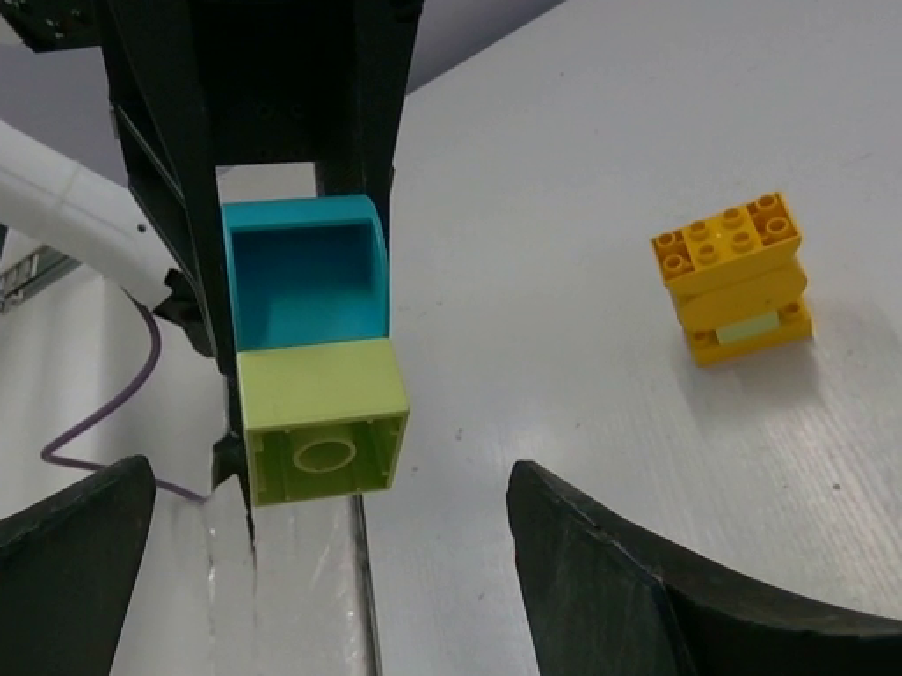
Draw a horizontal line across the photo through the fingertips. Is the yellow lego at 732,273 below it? No.
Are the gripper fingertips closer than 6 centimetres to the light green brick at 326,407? Yes.
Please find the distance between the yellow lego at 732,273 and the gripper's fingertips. Approximately 28.5 centimetres.
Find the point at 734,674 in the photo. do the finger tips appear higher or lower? Higher.
